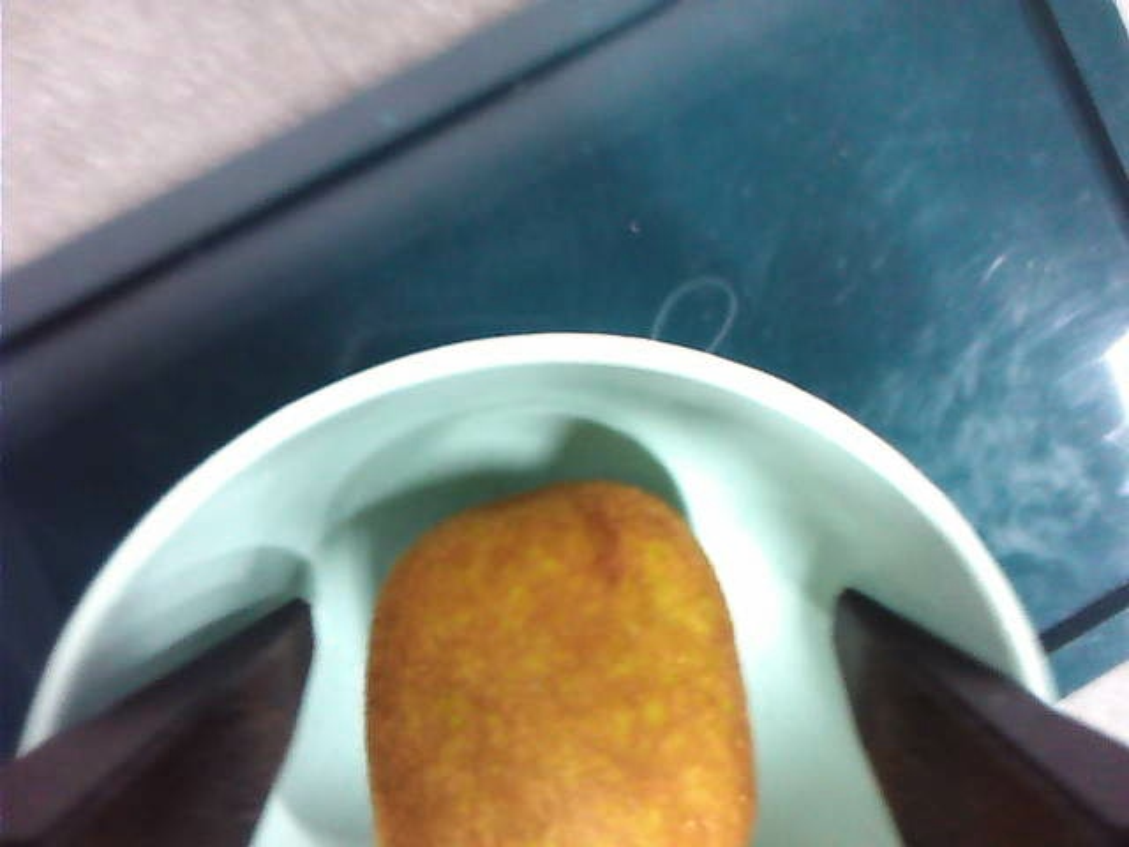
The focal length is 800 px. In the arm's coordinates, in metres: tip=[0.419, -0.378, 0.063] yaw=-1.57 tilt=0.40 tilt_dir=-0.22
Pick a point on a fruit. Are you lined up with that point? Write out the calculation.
Fruit: pixel (563, 671)
Spot straight below the gripper: (584, 617)
Gap right in the picture ≈ -0.005 m
Gap up in the picture ≈ -0.002 m
Picture right, in the arm's axes = (cos(yaw), sin(yaw)) = (cos(-1.57), sin(-1.57)) = (0.001, -1.000)
Picture up, in the arm's axes = (-sin(yaw), cos(yaw)) = (1.000, 0.001)
Move = gap right · picture right + gap up · picture up = -0.005 · (0.001, -1.000) + (-0.002) · (1.000, 0.001) = (-0.002, 0.005) m
New position = tip + move = (0.419, -0.378) + (-0.002, 0.005) = (0.417, -0.373) m
Distance to move = √((-0.002)² + 0.005²) = 0.005 m
Lined up (within 0.02 m)? 0.005 < 0.02, so yes
